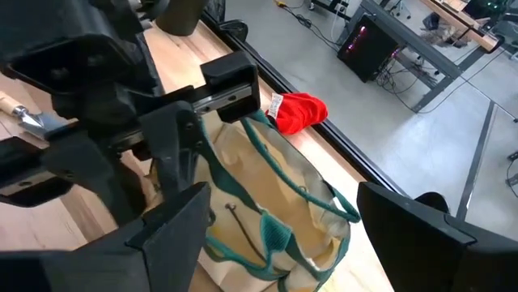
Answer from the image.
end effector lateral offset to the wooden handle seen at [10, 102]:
Left by 318 mm.
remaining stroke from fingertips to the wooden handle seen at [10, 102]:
215 mm.
